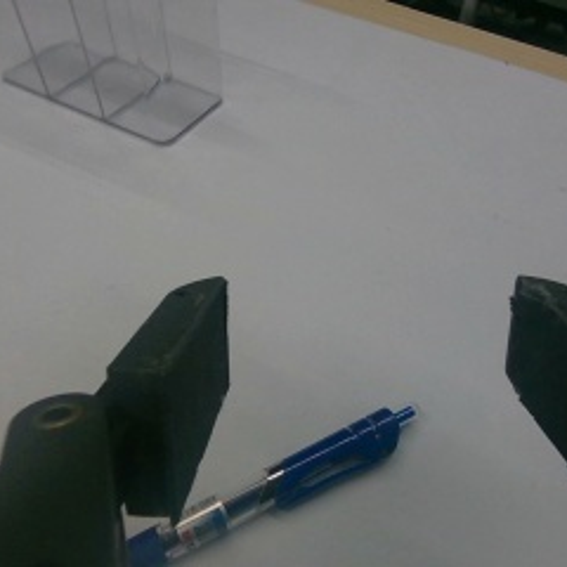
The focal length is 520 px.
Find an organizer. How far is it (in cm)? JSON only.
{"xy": [116, 57], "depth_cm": 25.1}
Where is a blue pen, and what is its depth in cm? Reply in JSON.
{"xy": [355, 445], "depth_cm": 17.6}
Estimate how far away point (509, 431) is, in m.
0.195
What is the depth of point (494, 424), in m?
0.197
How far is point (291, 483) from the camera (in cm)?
16.7
